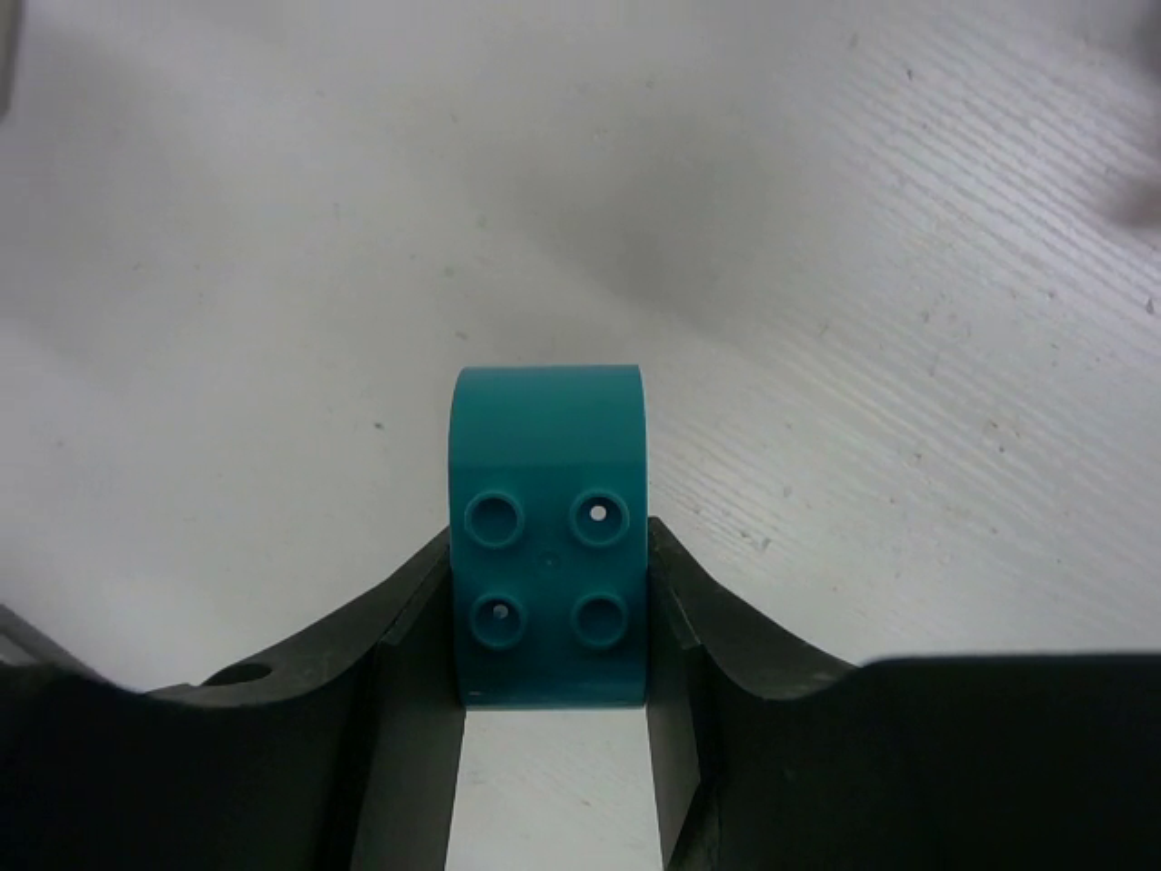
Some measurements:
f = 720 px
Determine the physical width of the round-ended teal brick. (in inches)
1.2 inches
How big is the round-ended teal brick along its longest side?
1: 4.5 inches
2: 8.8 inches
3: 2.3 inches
3
